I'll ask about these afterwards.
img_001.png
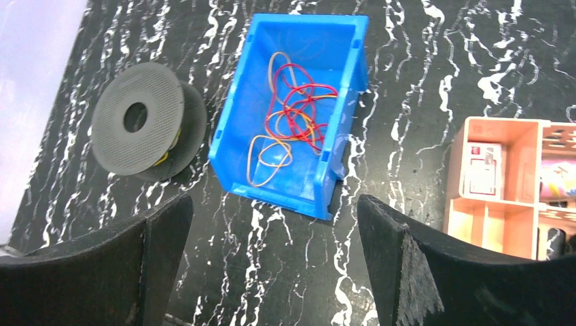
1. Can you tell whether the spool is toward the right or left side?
Left.
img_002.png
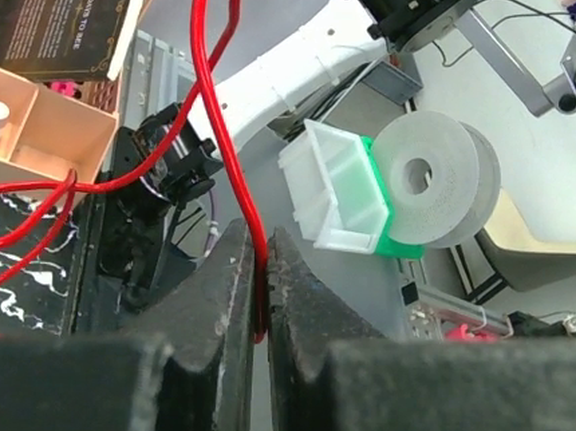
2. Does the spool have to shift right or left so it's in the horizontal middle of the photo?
Left.
